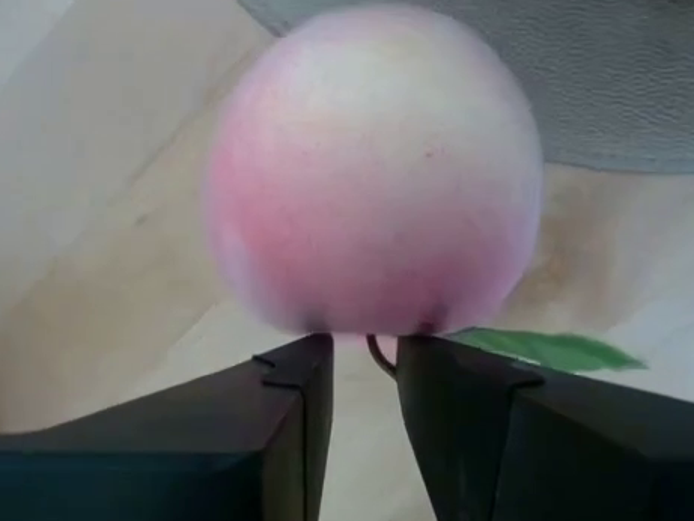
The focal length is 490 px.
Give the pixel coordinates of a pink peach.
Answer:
(374, 169)

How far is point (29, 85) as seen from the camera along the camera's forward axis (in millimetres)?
140

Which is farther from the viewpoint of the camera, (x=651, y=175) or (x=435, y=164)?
(x=651, y=175)

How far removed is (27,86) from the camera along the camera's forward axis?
14.0cm

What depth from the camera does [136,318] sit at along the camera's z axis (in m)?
0.161

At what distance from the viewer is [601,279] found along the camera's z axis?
0.160 meters

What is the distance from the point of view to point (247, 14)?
13.6 cm

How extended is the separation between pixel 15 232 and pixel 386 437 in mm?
146

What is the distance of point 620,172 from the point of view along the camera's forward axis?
0.493 feet

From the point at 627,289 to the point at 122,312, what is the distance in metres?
0.166

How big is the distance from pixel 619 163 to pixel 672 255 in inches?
1.40

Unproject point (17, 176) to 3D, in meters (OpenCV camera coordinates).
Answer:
(-0.105, -0.027, 0.147)

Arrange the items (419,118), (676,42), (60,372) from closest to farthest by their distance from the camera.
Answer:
(419,118)
(676,42)
(60,372)

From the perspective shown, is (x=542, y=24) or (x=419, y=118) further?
(x=542, y=24)

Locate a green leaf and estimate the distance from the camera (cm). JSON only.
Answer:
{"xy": [538, 348], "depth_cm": 16.5}

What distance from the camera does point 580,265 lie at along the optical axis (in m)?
0.159

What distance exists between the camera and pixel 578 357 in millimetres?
166

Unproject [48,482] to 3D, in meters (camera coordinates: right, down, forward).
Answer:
(-0.022, 0.016, 0.033)
